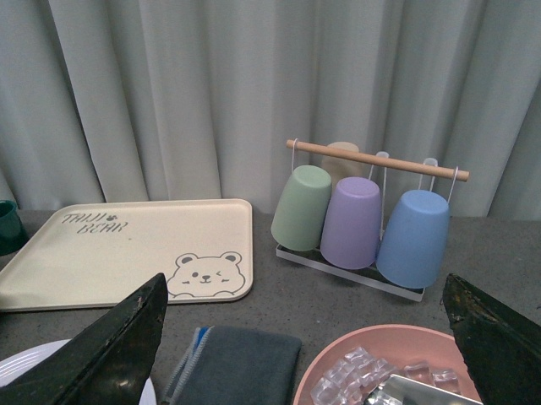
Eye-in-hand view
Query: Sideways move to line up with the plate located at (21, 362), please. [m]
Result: 0.283 left
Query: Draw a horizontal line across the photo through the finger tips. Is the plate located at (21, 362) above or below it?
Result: below
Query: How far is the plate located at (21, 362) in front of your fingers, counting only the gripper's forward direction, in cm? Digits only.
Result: 15.5
